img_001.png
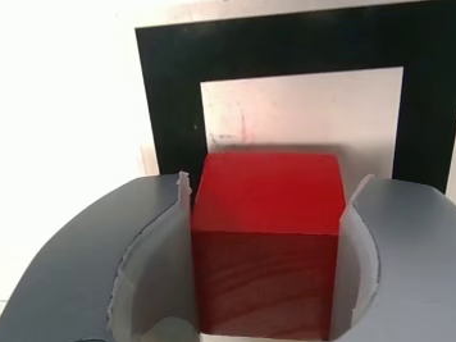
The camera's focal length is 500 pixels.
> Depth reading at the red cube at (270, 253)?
12.1 cm.
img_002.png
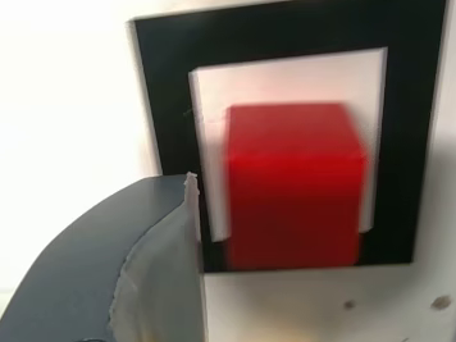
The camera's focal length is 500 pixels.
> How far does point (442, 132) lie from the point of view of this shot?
18.0 cm.
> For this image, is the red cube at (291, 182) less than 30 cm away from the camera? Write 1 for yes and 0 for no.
1
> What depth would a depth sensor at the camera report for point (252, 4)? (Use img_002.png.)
16.1 cm.
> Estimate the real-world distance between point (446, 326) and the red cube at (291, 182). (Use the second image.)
13.1 cm.
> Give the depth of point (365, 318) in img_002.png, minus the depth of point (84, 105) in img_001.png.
5.3 cm.
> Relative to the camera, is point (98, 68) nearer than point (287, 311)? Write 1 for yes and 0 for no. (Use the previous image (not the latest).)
0
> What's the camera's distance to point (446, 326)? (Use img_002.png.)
22.3 cm.
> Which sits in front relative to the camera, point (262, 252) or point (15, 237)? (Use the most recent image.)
Point (262, 252).
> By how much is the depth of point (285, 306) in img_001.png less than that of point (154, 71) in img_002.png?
4.5 cm.
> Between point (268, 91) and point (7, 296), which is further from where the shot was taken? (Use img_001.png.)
Point (7, 296).
